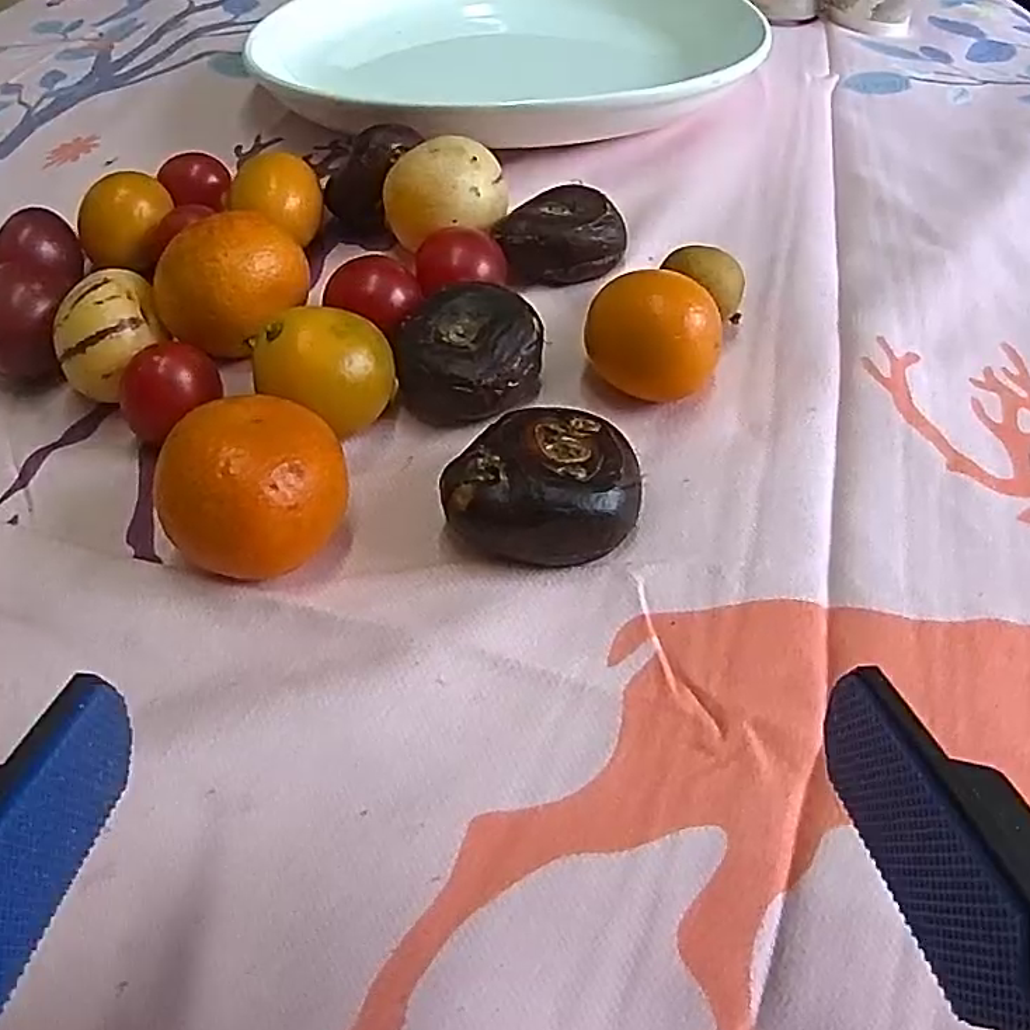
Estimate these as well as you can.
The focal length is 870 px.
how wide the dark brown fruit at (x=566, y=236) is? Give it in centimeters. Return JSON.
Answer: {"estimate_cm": 3.9}
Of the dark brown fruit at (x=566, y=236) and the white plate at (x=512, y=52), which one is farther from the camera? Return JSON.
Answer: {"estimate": "white plate"}
